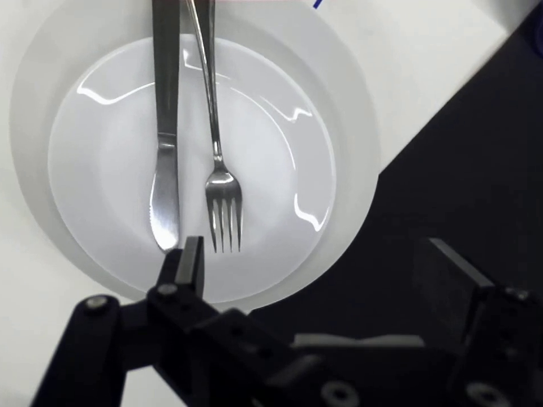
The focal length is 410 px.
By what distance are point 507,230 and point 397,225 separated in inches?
3.08

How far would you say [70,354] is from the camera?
86 mm

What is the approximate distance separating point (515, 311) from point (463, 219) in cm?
20.9

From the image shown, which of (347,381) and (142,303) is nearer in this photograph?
(347,381)

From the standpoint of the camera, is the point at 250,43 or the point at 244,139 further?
the point at 244,139

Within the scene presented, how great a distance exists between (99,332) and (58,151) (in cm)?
20.6

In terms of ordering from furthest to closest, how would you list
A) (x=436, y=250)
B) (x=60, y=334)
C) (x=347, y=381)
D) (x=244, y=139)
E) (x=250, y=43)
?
(x=60, y=334)
(x=244, y=139)
(x=250, y=43)
(x=436, y=250)
(x=347, y=381)

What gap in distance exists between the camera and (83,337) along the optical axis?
0.09 m

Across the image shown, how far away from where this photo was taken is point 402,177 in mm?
299

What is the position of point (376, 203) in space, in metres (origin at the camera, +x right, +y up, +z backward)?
(0.076, 0.000, -0.308)

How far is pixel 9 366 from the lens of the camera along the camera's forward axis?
380 millimetres

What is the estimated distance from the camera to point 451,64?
26.6 cm

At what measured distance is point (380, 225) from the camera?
12.42 inches

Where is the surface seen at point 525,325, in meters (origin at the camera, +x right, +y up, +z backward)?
(0.062, -0.030, -0.107)

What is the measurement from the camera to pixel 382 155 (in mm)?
292

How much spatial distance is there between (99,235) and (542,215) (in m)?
0.32

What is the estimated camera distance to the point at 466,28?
0.26m

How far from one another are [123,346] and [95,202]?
0.20 metres

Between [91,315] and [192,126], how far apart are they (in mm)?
186

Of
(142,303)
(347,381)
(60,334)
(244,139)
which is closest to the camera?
(347,381)

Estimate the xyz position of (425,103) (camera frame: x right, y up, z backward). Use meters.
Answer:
(0.099, 0.065, -0.277)

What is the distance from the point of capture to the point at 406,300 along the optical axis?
13.55 inches

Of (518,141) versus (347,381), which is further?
(518,141)
